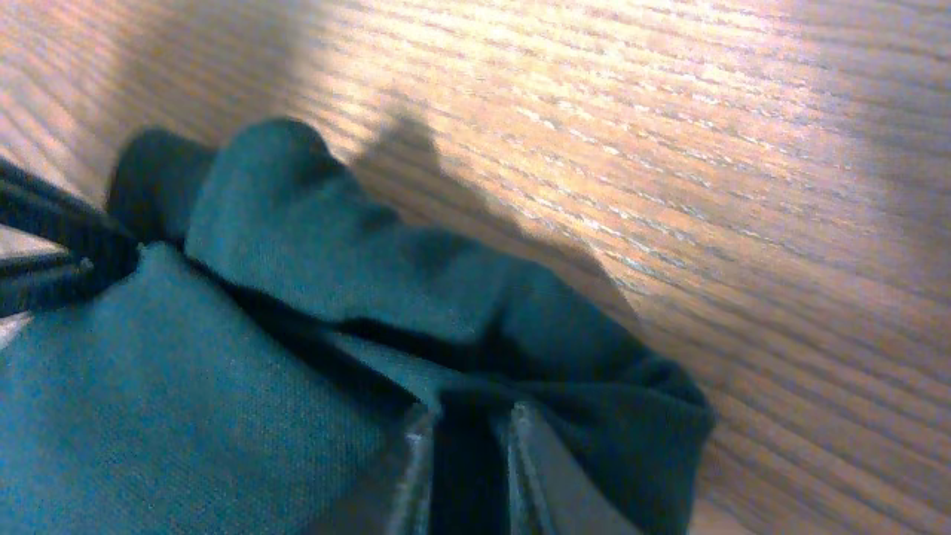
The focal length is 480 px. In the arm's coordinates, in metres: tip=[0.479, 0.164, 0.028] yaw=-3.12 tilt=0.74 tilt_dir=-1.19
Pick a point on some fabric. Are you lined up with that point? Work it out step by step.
Fabric: at (210, 393)
Where the gripper would land, going straight down: (470, 442)
Offset right in the picture: about -0.059 m
Offset up in the picture: about 0.009 m
Picture right, in the arm's axes = (cos(yaw), sin(yaw)) = (cos(-3.12), sin(-3.12)) = (-1.000, -0.022)
Picture up, in the arm's axes = (-sin(yaw), cos(yaw)) = (0.022, -1.000)
Move = offset right * picture right + offset up * picture up = -0.059 * (-1.000, -0.022) + 0.009 * (0.022, -1.000) = (0.059, -0.008) m
New position = tip + move = (0.479, 0.164) + (0.059, -0.008) = (0.538, 0.156) m
Distance to move = sqrt(0.059^2 + (-0.008)^2) = 0.060 m
Lined up (within 0.02 m)? 0.060 >= 0.02, so no
